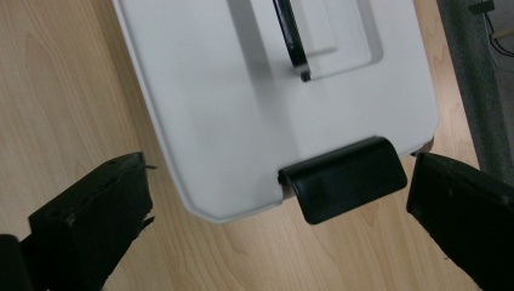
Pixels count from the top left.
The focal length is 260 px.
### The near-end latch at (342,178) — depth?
About 0.143 meters.

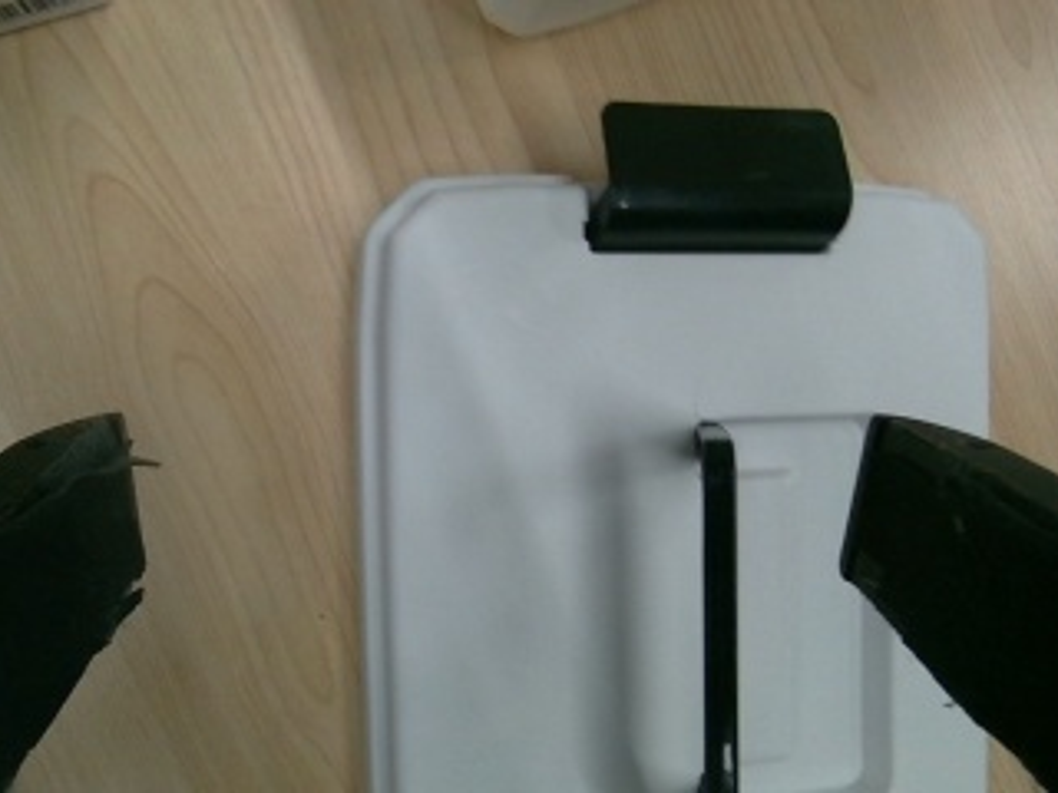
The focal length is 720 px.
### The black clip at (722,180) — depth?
About 0.175 meters.

